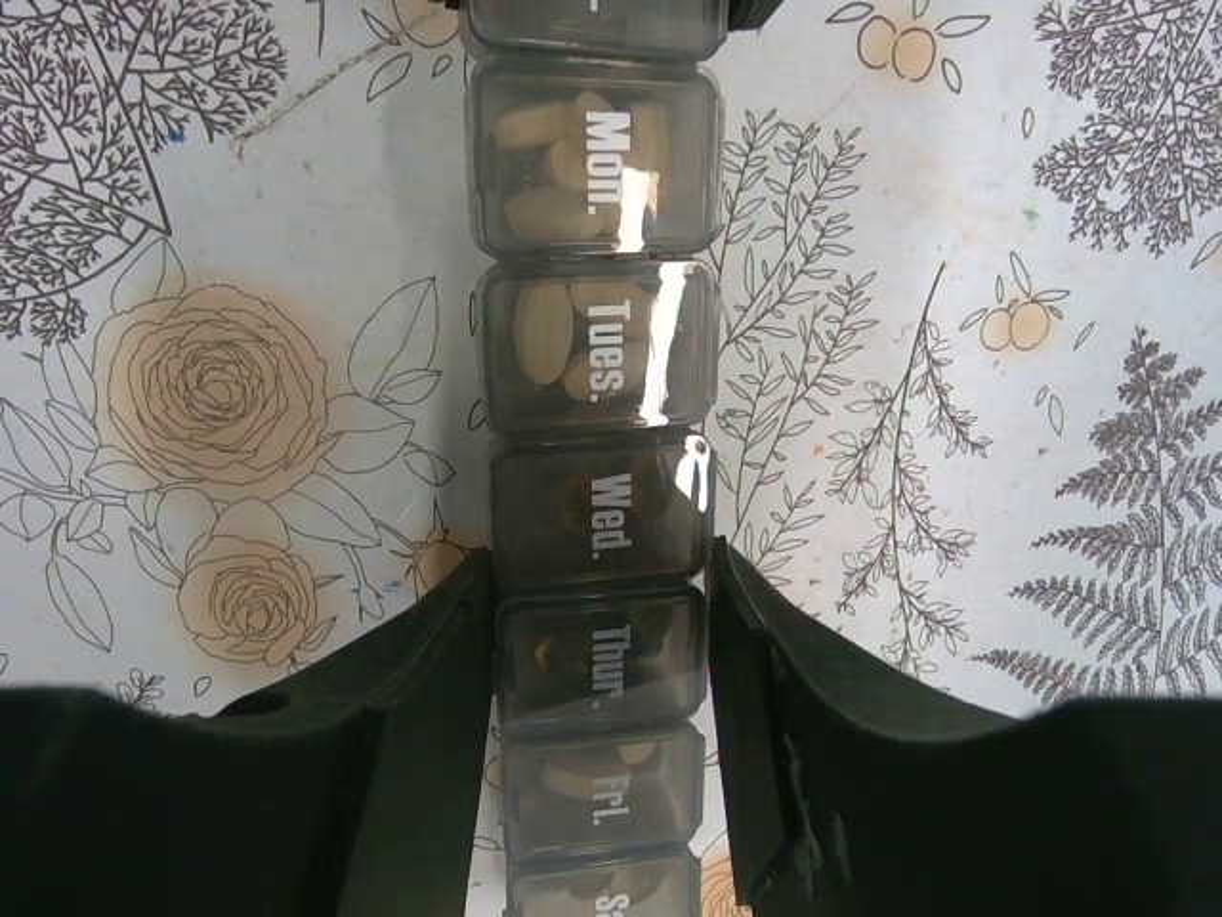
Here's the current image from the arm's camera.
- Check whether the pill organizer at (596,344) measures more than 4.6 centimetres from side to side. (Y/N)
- N
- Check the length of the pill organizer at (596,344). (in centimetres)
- 3.9 centimetres
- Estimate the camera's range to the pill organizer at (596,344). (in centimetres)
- 12.2 centimetres
